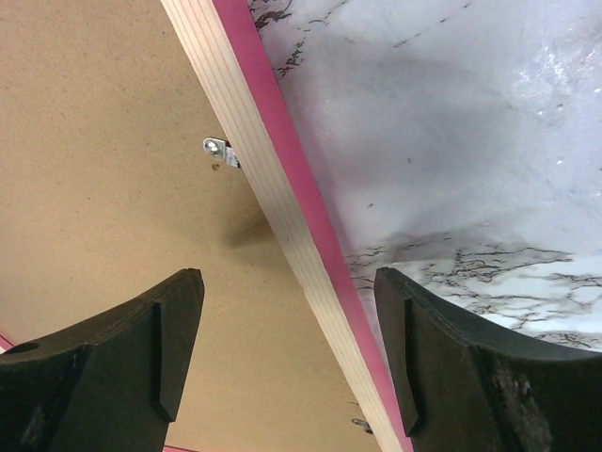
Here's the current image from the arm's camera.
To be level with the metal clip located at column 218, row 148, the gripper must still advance 3.0 cm.
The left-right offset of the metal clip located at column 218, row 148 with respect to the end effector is 2.5 cm left.
